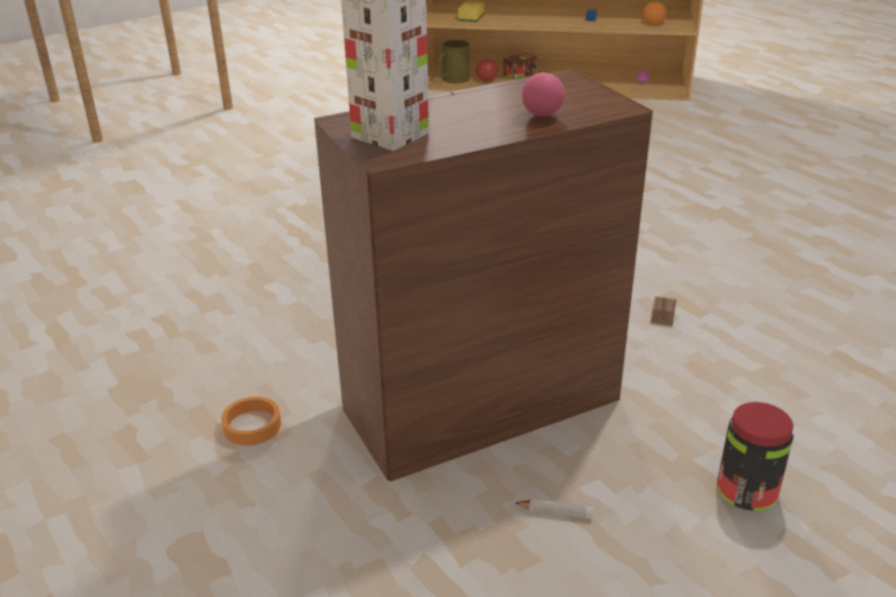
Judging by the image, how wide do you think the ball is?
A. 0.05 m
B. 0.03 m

A.

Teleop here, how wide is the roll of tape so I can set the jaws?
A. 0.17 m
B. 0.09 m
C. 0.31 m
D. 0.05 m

B.

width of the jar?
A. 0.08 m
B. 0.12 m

A.

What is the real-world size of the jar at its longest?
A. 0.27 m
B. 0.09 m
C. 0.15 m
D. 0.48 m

C.

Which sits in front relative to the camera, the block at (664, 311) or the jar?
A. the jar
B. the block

A.

